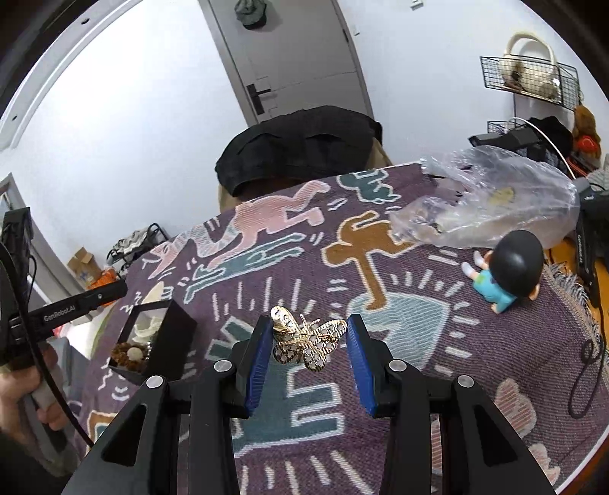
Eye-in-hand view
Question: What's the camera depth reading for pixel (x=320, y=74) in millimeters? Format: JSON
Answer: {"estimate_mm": 1220}

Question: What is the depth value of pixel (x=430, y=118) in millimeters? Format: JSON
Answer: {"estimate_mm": 853}

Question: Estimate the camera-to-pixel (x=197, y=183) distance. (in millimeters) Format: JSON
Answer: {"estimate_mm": 1572}

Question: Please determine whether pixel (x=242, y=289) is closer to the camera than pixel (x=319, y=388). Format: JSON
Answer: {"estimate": false}

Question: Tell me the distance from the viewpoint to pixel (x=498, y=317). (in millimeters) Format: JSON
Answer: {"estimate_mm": 184}

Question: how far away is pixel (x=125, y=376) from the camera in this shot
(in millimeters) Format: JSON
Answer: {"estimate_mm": 220}

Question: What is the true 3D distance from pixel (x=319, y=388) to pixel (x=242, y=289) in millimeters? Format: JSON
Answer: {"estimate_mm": 193}

